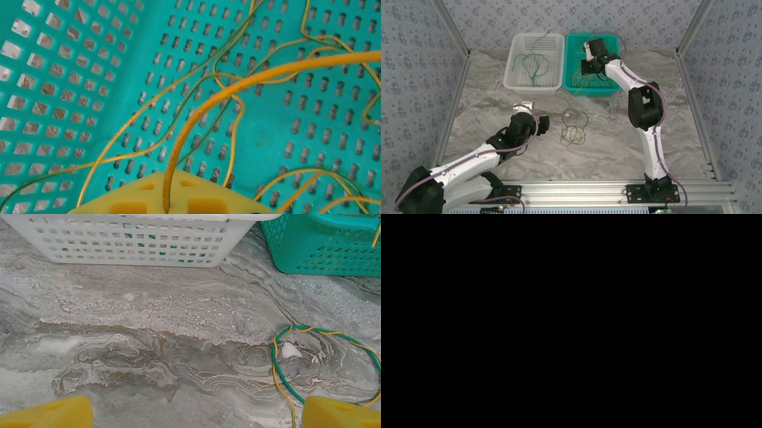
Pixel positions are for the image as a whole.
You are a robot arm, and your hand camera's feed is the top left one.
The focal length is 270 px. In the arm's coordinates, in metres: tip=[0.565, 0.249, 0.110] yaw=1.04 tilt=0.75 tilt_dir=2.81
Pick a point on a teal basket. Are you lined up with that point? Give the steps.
Teal basket: pixel (26, 56)
Where the gripper would land if lowered vertically: (188, 175)
Offset right in the picture ≈ -0.064 m
Offset up in the picture ≈ 0.054 m
Picture right, in the arm's axes = (cos(yaw), sin(yaw)) = (cos(1.04), sin(1.04)) = (0.506, 0.862)
Picture up, in the arm's axes = (-sin(yaw), cos(yaw)) = (-0.862, 0.506)
Move = offset right · picture right + offset up · picture up = -0.064 · (0.506, 0.862) + 0.054 · (-0.862, 0.506) = (-0.079, -0.028) m
New position = tip + move = (0.565, 0.249) + (-0.079, -0.028) = (0.486, 0.221) m
Distance to move = √((-0.079)² + (-0.028)²) = 0.084 m
Lined up (within 0.02 m)? 0.084 ≥ 0.02, so no
